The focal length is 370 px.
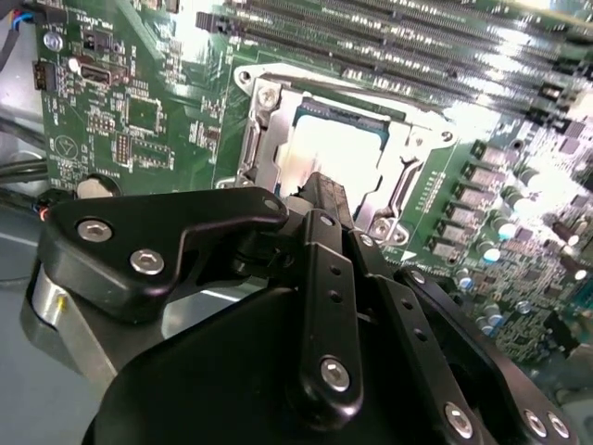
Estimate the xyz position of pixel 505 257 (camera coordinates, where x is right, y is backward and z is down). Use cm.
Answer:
(11.2, -19.4, 2.0)

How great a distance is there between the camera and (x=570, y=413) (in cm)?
17.0

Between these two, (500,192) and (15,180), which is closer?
(500,192)

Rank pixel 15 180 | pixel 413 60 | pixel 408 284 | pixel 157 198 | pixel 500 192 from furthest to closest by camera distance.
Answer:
pixel 15 180, pixel 500 192, pixel 413 60, pixel 408 284, pixel 157 198

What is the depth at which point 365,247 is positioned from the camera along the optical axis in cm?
12.4

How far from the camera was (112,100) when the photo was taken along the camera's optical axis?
176mm

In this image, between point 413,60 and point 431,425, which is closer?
point 431,425

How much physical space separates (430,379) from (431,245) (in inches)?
5.08

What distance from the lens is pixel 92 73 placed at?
0.515 ft

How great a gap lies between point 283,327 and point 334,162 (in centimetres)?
10.6

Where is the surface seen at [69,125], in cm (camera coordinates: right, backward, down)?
(-11.5, -18.5, -4.8)

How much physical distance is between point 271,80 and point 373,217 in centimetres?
8.1

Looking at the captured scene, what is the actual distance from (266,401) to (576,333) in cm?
20.2

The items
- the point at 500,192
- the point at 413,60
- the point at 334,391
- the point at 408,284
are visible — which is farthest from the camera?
the point at 500,192

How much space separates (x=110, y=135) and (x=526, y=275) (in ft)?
0.76

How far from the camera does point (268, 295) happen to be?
0.09 m

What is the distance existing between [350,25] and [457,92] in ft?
0.18

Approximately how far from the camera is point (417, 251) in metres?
0.20

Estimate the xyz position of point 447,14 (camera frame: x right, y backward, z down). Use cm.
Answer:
(6.0, -14.3, -8.1)

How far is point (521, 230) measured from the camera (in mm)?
186

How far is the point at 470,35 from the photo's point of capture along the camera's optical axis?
0.15 meters

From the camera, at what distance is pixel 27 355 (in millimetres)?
157

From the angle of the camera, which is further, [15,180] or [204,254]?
[15,180]
